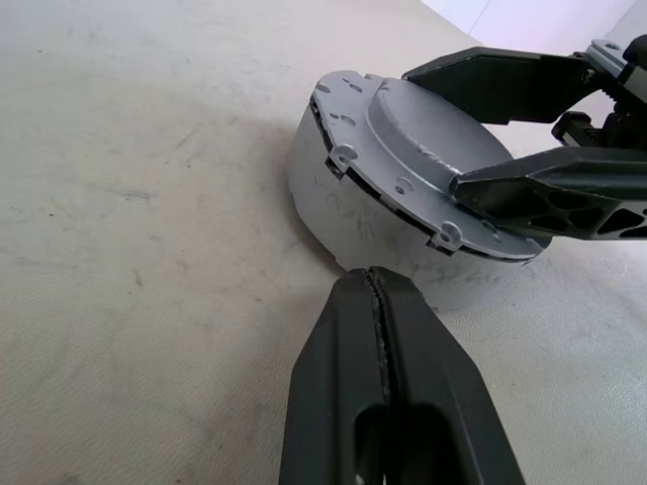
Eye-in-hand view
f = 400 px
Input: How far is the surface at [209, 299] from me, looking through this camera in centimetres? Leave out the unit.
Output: 10.2
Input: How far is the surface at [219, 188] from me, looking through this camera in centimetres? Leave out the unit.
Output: 13.3
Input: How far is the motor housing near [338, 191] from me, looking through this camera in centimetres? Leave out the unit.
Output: 10.8
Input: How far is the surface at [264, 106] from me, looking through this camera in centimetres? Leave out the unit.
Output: 17.9
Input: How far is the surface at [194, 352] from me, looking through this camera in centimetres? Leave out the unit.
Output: 9.1
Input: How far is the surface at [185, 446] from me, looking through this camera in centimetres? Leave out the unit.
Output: 7.6
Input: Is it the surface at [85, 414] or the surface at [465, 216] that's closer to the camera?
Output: surface at [85, 414]
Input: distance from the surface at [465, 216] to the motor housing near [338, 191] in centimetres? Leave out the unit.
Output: 3.5
